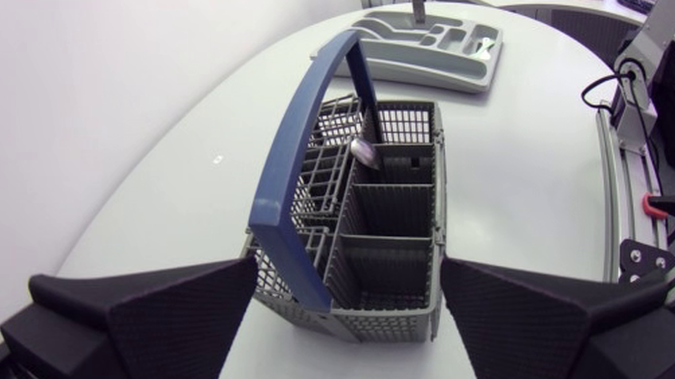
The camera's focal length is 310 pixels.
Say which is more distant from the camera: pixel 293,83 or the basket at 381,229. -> pixel 293,83
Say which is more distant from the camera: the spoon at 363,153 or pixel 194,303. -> the spoon at 363,153
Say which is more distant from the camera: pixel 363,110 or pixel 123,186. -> pixel 123,186
